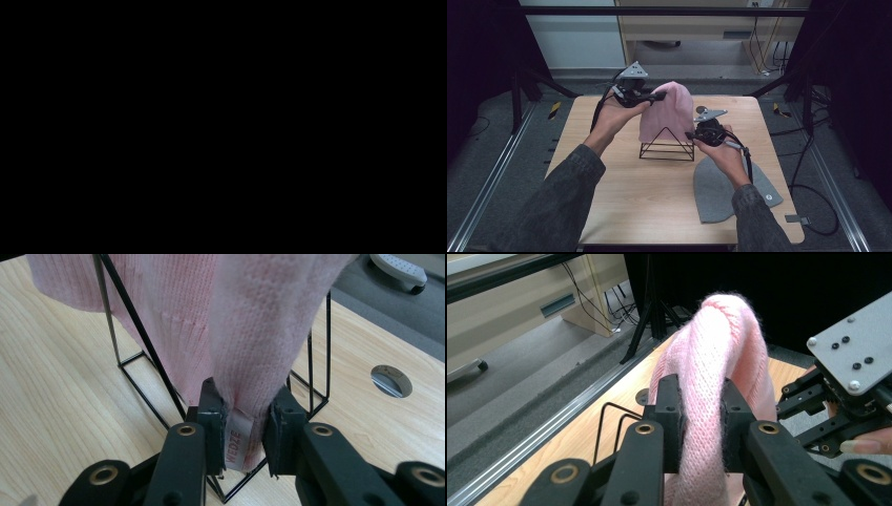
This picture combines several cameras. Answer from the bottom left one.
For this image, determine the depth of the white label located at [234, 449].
Roughly 9.4 cm.
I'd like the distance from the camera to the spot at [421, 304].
Roughly 133.8 cm.
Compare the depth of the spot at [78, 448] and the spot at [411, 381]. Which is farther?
The spot at [411, 381].
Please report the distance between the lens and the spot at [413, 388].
Roughly 28.0 cm.
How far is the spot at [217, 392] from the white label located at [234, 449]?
Roughly 2.5 cm.
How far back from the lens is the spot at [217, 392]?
Roughly 9.1 cm.
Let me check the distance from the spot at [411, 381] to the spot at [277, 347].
Roughly 30.9 cm.
